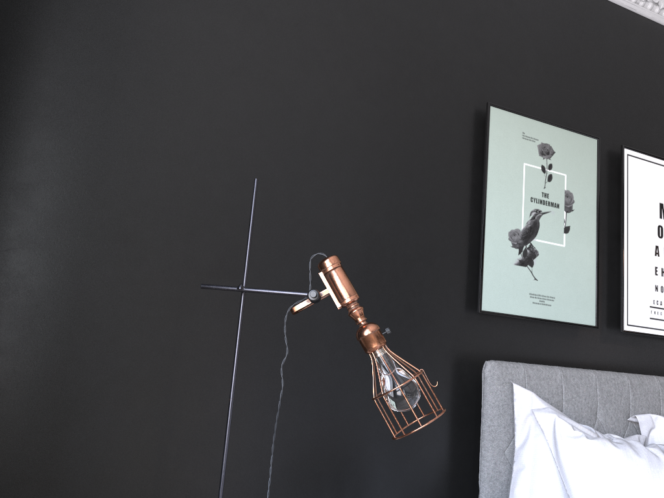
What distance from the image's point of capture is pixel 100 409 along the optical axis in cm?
207

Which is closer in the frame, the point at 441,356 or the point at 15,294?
the point at 15,294

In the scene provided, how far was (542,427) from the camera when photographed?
97.7 inches

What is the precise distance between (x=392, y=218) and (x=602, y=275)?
136cm

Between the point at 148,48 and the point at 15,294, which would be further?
the point at 148,48

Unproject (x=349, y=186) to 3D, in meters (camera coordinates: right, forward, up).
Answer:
(0.08, 2.60, 0.34)

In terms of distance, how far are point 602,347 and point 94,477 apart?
2.58 meters

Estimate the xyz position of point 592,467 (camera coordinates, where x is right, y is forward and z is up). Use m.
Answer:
(1.04, 2.29, -0.82)

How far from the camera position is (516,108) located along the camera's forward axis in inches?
121

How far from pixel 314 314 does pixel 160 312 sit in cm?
64

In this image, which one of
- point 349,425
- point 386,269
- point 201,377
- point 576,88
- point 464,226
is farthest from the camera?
point 576,88

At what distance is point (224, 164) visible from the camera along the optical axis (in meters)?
2.37

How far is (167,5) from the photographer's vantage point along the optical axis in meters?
2.35

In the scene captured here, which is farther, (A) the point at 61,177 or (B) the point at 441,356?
(B) the point at 441,356

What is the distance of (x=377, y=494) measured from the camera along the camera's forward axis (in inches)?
97.8

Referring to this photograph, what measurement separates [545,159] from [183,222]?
1933mm

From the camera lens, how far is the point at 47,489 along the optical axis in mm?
1976

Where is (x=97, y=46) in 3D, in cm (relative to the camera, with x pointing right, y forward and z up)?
(-90, 222, 83)

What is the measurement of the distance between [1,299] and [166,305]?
0.55 metres

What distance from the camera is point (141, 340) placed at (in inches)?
84.9

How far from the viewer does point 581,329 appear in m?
3.09

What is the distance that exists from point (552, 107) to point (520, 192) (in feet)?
1.99

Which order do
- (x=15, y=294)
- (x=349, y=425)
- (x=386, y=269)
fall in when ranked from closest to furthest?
(x=15, y=294), (x=349, y=425), (x=386, y=269)
